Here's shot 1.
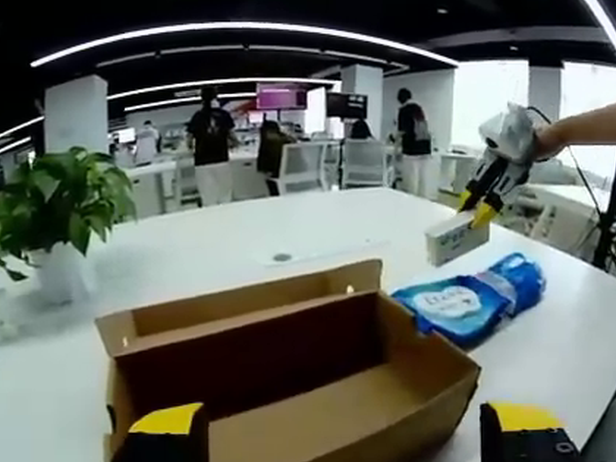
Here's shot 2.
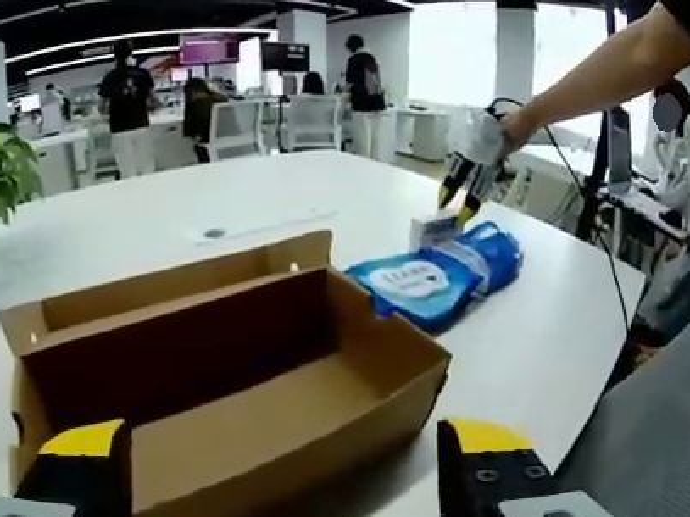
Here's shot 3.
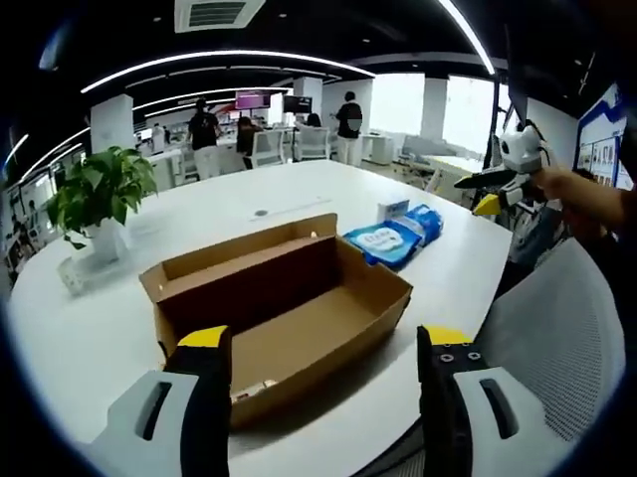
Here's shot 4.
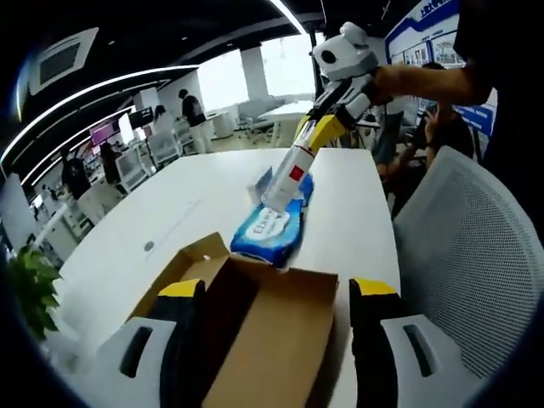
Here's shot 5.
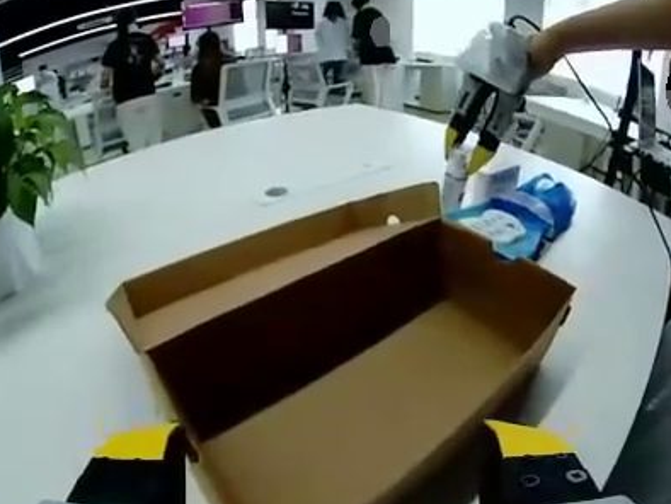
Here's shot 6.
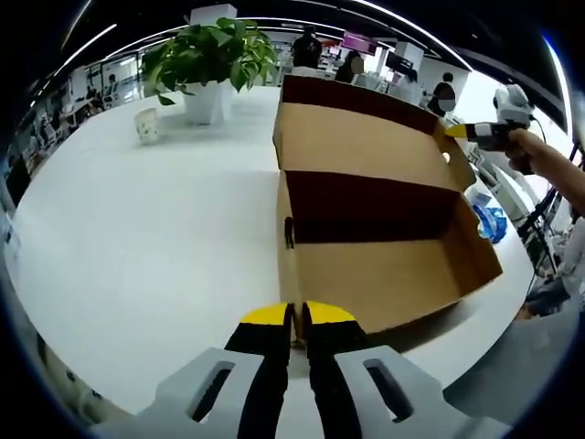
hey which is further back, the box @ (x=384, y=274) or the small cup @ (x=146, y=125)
The small cup.

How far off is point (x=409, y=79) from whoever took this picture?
257.2 cm.

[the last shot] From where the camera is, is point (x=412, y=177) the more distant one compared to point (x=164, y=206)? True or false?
False.

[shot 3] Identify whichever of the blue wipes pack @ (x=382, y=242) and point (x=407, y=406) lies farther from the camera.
The blue wipes pack @ (x=382, y=242).

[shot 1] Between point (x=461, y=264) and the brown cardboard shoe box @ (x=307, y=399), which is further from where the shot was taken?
Point (x=461, y=264).

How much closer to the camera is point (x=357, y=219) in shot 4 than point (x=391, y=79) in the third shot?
400.1 cm.

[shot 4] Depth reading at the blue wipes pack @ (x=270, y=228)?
35.8 cm.

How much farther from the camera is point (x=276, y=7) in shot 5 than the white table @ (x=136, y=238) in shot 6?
299.4 cm.

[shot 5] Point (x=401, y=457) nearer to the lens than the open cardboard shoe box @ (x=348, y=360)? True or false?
True.

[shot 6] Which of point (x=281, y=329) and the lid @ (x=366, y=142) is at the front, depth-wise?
Point (x=281, y=329).

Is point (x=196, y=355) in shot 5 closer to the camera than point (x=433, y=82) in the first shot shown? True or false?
True.

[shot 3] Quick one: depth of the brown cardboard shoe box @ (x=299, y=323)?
28.9 cm.

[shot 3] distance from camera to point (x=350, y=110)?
304.3 cm.

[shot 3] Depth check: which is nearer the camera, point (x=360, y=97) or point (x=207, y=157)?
Point (x=207, y=157).

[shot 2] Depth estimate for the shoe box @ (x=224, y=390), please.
29.6 cm.

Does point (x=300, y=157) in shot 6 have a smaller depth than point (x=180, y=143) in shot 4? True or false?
True.

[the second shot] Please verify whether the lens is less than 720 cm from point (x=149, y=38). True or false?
True.

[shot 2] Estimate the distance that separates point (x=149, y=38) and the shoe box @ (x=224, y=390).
694.0 cm.

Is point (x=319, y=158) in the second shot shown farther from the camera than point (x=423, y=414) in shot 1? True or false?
True.

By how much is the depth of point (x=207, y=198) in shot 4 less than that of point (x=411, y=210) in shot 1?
43.7 cm.

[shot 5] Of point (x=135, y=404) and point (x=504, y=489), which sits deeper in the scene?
Point (x=135, y=404).

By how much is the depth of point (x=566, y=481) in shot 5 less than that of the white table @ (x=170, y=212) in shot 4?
46.4 cm.

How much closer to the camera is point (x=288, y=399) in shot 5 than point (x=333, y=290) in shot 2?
6.1 cm.

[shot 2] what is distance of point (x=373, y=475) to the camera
23.8 cm.

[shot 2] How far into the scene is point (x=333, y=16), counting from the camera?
613.7 cm.

